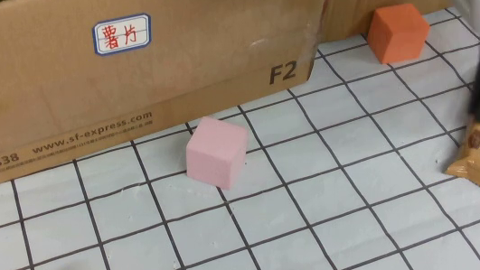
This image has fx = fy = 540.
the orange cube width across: 53 millimetres
